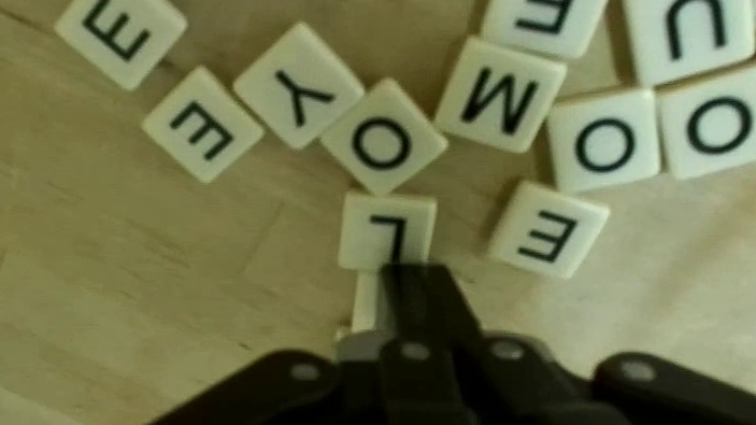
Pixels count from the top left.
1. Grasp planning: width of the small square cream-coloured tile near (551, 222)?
~0.8 inches
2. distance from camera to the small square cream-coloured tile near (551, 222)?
~6.3 inches
